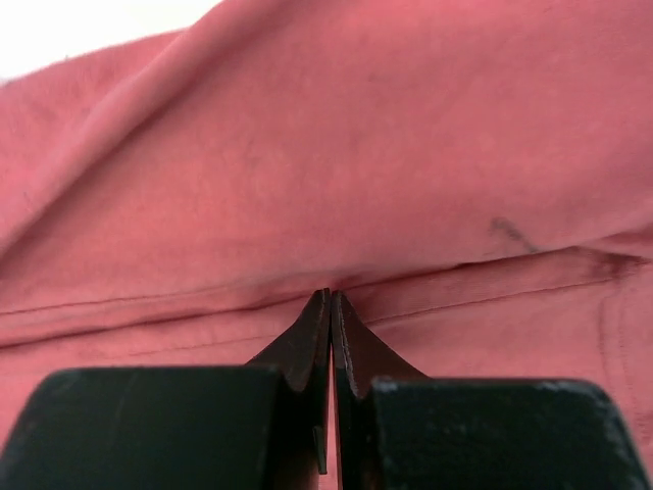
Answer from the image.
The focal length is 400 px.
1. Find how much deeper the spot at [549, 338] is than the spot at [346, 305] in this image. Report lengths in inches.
about 0.8 inches
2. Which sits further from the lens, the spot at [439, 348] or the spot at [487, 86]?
the spot at [439, 348]
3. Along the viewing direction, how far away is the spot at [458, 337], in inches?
about 5.9 inches
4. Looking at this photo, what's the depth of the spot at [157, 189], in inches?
about 5.3 inches
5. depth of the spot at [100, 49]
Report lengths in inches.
about 4.9 inches
